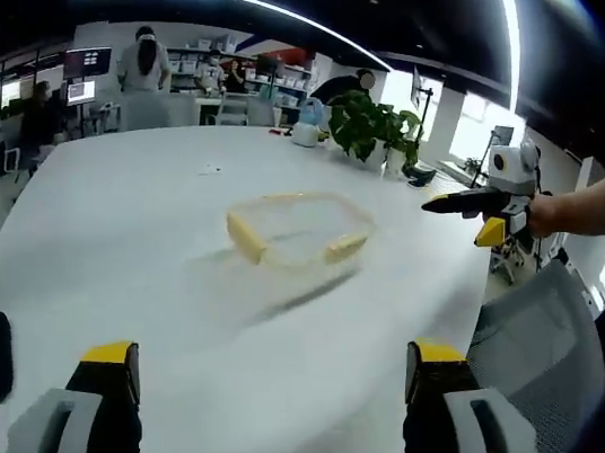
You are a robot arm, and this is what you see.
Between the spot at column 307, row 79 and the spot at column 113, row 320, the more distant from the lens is the spot at column 307, row 79.
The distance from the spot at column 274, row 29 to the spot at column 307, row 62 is 1.42 m.
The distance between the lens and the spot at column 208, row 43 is 4.09 m.
